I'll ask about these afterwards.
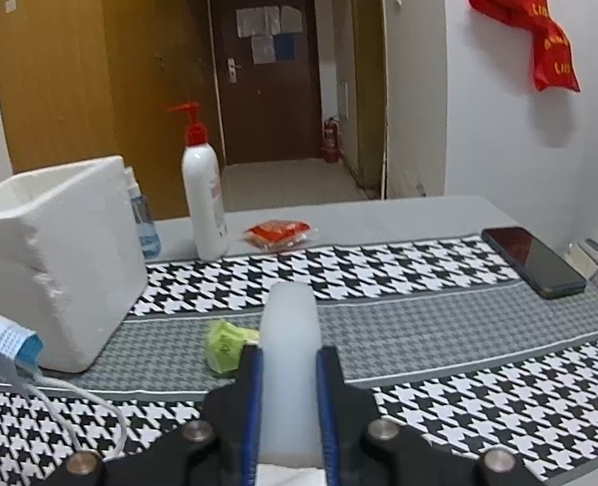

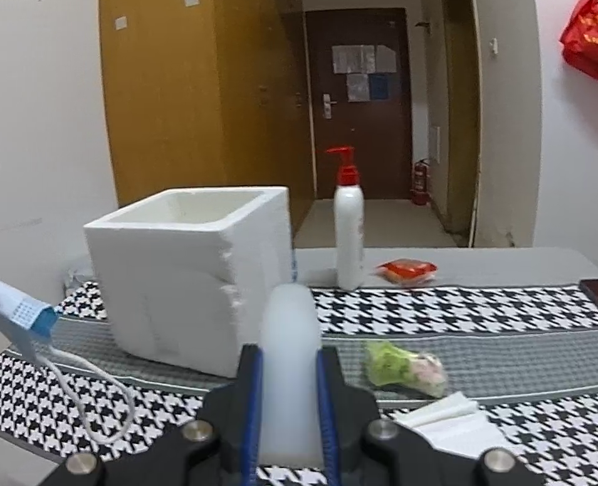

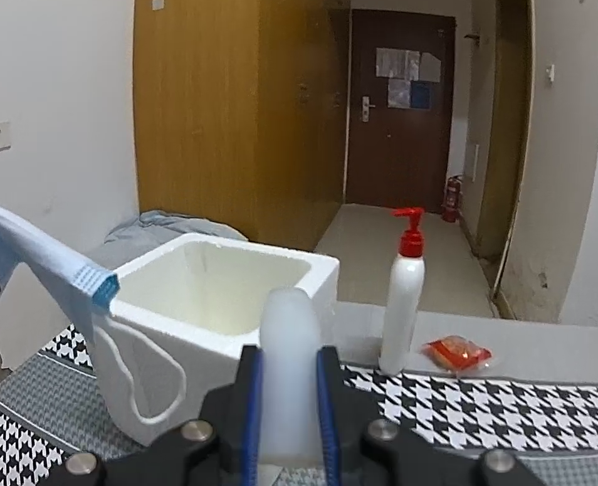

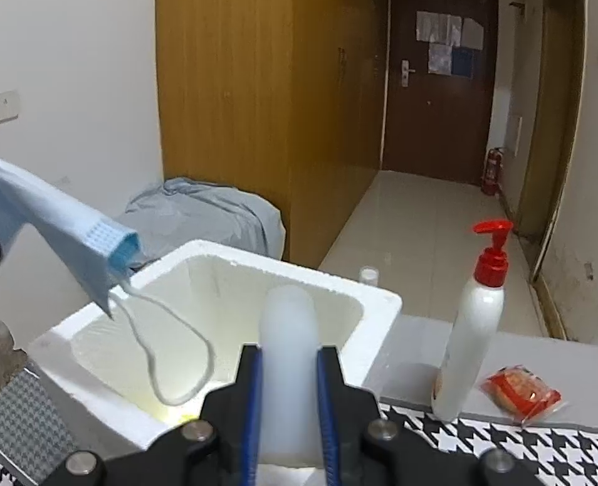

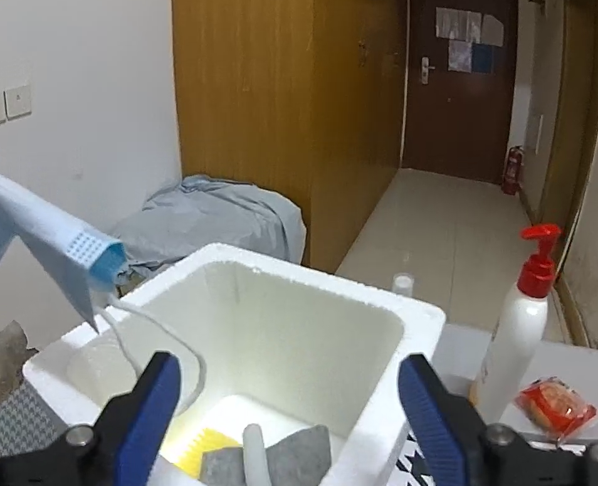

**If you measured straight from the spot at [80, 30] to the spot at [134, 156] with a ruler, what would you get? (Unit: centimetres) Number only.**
53.0

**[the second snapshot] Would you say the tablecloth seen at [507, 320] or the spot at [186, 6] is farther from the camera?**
spot at [186, 6]

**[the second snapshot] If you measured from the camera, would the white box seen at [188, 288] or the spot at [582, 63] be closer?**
white box seen at [188, 288]

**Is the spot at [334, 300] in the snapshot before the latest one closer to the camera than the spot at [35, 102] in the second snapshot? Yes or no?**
Yes

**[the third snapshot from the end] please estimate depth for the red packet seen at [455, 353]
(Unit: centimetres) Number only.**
44.6

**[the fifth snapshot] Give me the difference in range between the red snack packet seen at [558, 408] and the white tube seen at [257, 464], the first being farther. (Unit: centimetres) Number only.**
4.6

